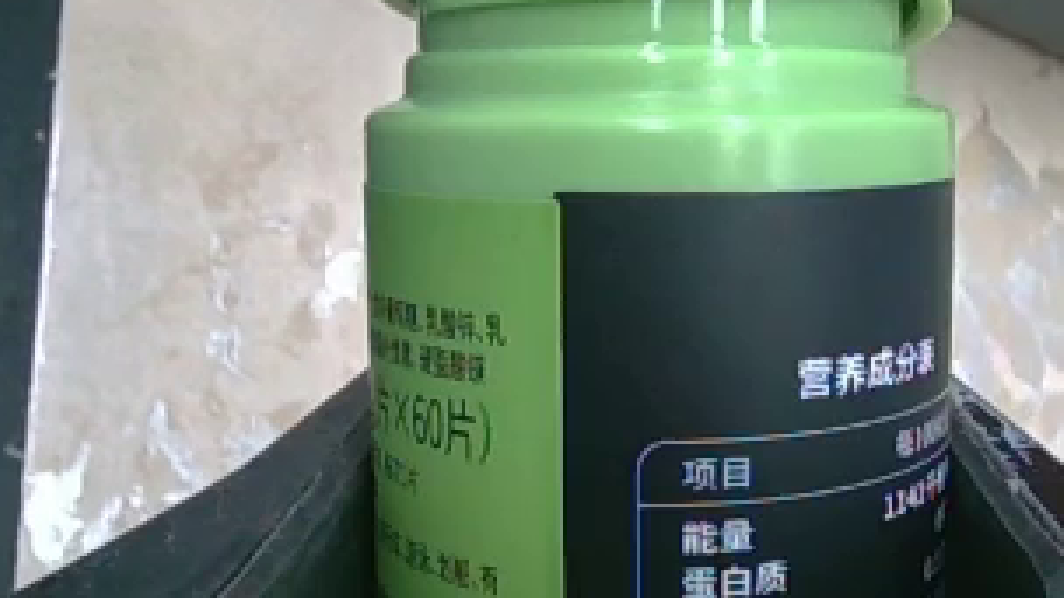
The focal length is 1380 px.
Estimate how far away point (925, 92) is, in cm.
42.8
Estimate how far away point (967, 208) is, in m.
0.415
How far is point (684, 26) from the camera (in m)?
0.098
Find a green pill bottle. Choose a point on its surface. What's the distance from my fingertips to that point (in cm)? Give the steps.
Where the fingertips would meet: pixel (665, 393), depth ≈ 14.9 cm
Green pill bottle: pixel (663, 204), depth ≈ 9.4 cm
Ahead = object depth - fingertip depth = 9.4 - 14.9 = -5.5 cm
Right of the fingertips ≈ 0.0 cm
Down from the fingertips ≈ -1.9 cm
Distance = √(ahead² + right² + down²) = √((-5.5)² + 0.0² + (-1.9)²) = 5.8 cm
